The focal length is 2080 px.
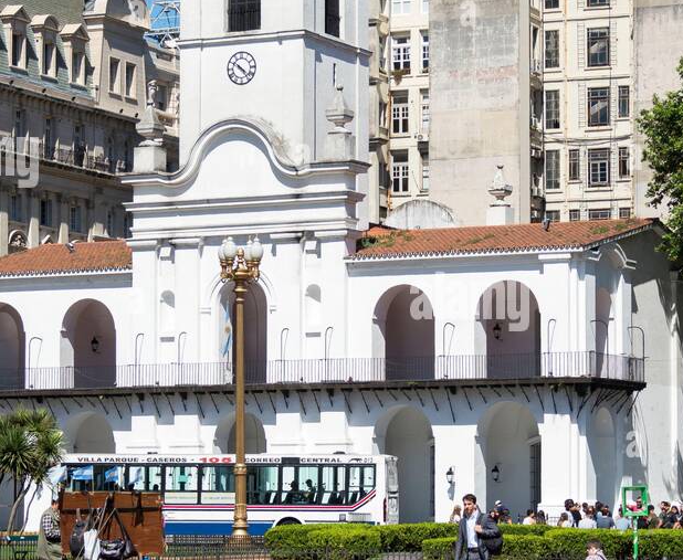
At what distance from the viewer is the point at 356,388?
57545mm

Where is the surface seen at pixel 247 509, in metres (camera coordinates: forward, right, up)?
(51.17, -2.32, -5.65)

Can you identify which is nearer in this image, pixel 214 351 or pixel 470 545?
pixel 470 545

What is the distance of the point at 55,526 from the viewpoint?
32.5m

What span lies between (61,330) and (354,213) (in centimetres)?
1005

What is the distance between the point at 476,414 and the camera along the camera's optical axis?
56442 mm

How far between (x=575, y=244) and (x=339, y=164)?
784 cm

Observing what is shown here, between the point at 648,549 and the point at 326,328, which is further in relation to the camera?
the point at 326,328

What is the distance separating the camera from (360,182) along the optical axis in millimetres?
66051

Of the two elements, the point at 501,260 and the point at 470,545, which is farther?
the point at 501,260

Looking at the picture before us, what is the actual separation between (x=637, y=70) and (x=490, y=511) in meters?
28.1

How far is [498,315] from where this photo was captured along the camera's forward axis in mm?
58901

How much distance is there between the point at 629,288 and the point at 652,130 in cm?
443

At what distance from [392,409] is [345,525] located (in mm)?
12947

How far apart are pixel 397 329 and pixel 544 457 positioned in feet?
29.9

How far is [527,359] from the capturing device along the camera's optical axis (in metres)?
56.6

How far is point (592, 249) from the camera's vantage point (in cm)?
5495

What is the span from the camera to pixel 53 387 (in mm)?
62950

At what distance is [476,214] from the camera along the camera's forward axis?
7978 cm

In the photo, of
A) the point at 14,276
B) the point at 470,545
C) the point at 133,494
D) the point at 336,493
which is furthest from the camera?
the point at 14,276

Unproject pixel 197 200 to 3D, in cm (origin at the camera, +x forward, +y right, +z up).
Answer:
(6109, -419, 231)

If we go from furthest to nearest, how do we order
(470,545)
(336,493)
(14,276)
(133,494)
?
(14,276) → (336,493) → (133,494) → (470,545)

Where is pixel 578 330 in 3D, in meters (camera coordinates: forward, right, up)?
(54.74, 6.26, -1.34)
